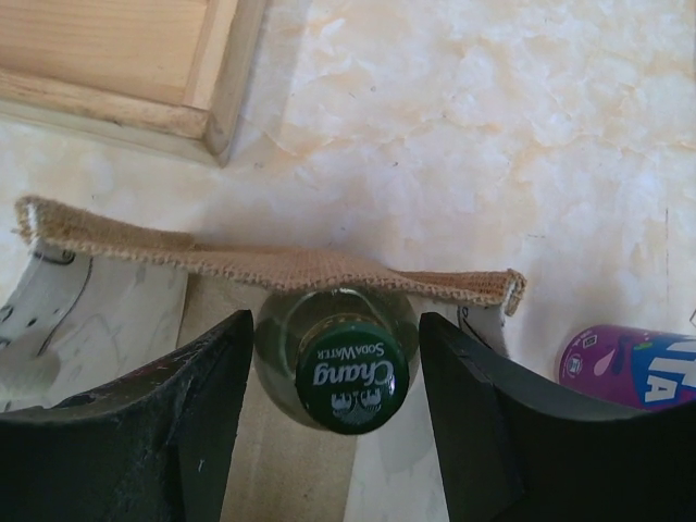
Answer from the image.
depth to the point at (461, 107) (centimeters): 28.2
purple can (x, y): (631, 364)
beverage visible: Yes.
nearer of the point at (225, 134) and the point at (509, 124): point at (225, 134)
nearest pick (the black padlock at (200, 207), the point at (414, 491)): Not found.
